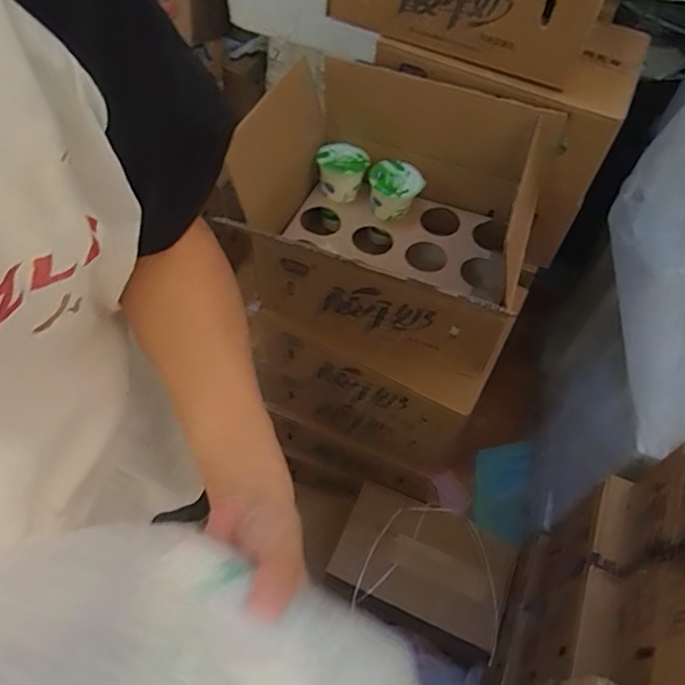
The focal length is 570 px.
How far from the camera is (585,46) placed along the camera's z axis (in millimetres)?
853

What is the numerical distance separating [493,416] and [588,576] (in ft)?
2.748

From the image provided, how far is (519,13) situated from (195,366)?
0.643 metres

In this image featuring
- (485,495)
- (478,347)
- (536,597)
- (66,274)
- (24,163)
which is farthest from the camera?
(485,495)

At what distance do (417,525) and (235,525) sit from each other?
0.870 m

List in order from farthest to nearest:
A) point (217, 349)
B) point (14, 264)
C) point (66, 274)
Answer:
point (217, 349) → point (66, 274) → point (14, 264)

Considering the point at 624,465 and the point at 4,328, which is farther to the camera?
the point at 624,465

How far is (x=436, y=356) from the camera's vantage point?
2.829 feet

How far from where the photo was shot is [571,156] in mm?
838

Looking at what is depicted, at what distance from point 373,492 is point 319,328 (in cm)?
47.0

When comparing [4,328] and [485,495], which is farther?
[485,495]

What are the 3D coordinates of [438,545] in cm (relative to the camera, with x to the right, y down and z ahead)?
(19.1, 40.0, 114.9)

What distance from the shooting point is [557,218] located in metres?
0.961

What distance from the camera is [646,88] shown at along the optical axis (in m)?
1.178

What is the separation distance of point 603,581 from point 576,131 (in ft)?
2.015

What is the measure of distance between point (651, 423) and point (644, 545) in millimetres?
215

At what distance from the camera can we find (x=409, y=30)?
79.1 centimetres

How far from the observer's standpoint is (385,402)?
93.7cm

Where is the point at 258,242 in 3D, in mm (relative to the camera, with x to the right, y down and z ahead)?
(-122, -146, 834)

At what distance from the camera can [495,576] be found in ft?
3.572

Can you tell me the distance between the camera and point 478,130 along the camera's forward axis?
837 millimetres

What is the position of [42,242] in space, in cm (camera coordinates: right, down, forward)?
(-13.8, -4.6, 26.6)

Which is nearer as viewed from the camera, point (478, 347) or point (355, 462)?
point (478, 347)
